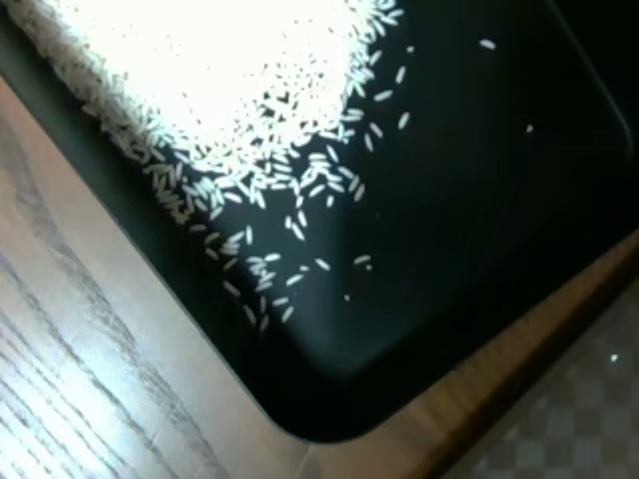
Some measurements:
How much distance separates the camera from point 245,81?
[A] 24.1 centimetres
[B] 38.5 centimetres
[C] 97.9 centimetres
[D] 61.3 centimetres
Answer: A
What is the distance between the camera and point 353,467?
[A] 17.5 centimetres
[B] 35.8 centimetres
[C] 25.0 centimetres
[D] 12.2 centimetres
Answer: C
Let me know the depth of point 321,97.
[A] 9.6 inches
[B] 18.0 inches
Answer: A
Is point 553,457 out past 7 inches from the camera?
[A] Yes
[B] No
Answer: A
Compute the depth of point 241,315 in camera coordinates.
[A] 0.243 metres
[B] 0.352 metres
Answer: A
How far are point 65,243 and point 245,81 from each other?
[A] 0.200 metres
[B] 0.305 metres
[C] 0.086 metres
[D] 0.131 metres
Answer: C
